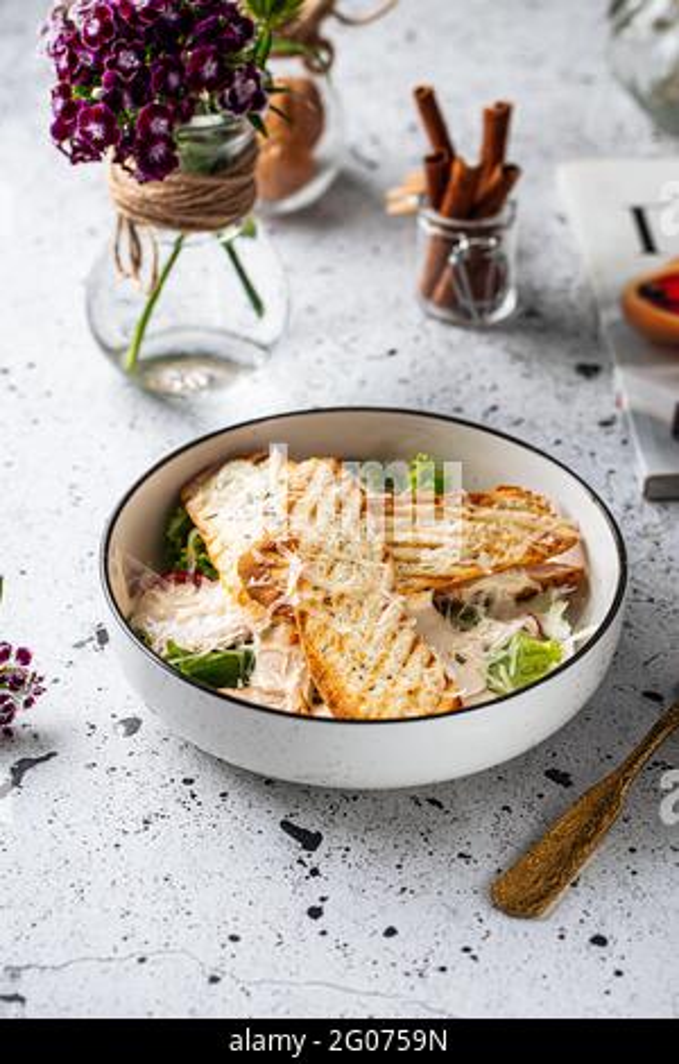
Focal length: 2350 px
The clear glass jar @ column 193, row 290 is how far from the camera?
Depth: 108.4 cm.

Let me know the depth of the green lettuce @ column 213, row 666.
Looks like 88.7 cm.

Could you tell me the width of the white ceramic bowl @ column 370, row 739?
About 18.5 cm.

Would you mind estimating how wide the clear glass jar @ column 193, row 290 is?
It measures about 9.2 cm.

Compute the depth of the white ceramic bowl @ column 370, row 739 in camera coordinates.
About 83.1 cm from the camera.

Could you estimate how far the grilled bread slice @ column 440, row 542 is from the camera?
92.7 cm.

